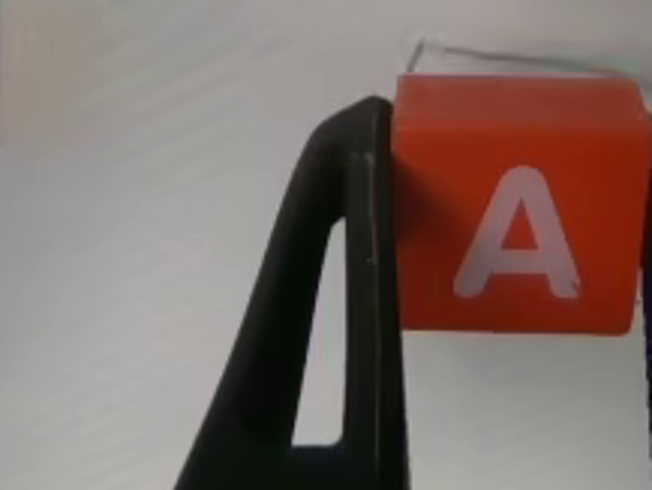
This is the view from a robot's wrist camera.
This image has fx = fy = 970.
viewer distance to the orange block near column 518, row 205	111 mm.
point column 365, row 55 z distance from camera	161 mm.
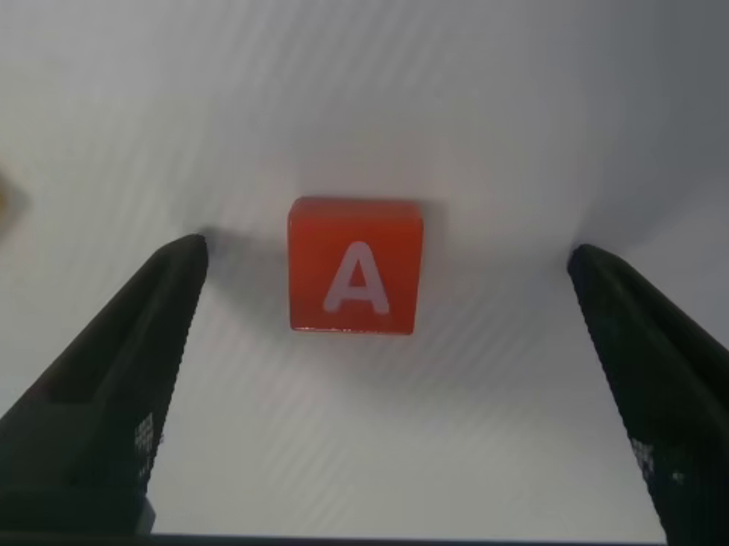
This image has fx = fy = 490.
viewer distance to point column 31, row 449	67 mm.
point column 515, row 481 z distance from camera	160 mm.
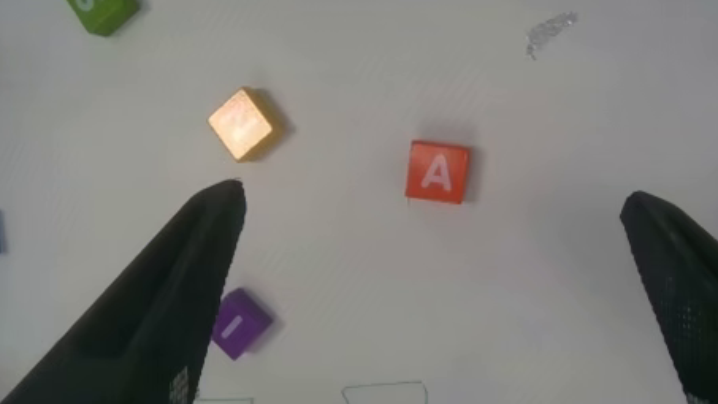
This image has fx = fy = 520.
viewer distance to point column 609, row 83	256 mm.
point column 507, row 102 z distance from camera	269 mm.
